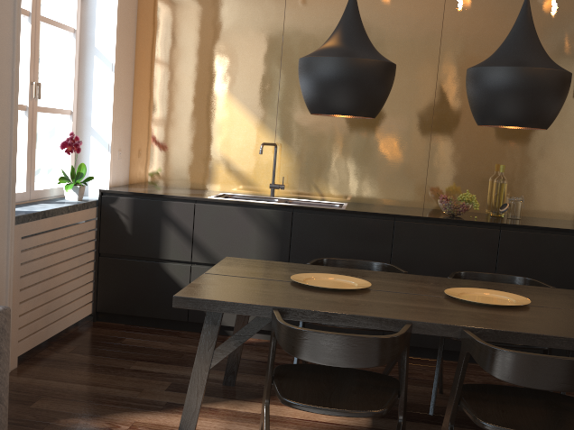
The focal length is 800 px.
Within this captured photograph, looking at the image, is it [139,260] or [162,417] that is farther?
[139,260]

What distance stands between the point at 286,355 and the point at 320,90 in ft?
6.69

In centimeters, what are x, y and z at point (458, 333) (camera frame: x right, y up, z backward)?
(62, -43, -290)

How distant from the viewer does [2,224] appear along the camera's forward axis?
3855 millimetres

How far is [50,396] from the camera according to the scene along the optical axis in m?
3.73

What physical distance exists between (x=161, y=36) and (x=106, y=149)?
96 cm

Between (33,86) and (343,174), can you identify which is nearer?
(33,86)

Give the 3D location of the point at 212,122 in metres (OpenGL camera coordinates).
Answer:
(-0.54, 0.66, -5.73)

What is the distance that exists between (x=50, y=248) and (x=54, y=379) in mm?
819

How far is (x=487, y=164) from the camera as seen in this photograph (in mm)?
5548

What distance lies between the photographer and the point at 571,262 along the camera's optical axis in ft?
15.9

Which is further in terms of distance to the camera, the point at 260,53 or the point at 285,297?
the point at 260,53

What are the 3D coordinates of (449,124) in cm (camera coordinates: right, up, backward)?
(111, 61, -555)

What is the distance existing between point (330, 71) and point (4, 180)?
1.71 metres

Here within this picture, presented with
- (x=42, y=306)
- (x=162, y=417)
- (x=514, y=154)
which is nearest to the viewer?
(x=162, y=417)

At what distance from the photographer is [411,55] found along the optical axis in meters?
5.54

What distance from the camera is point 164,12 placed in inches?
224

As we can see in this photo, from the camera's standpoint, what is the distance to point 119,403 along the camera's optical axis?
3718 mm

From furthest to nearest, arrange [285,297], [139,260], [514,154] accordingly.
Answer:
[514,154] > [139,260] > [285,297]

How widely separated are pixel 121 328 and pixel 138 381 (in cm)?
110

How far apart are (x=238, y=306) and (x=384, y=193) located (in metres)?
2.83

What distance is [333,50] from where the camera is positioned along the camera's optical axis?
3.29 m

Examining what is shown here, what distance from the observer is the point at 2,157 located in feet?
12.5
